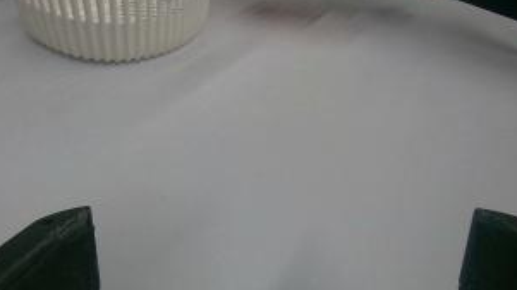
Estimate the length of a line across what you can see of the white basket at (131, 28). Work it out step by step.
Real span: about 12.7 cm
Edge pixels: (26, 25), (201, 25)
Apparent span = 201 - 26 = 175 px
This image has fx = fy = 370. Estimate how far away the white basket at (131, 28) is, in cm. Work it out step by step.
Depth = focal length * real span / apparent span = 370 * 12.7 / 175 = 26.9 cm
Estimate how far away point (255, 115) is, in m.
0.261
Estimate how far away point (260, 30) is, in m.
0.346
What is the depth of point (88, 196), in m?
0.194
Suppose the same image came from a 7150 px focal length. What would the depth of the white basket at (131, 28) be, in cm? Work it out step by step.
Depth = focal length * real span / apparent span = 7150 * 12.7 / 175 = 518.9 cm
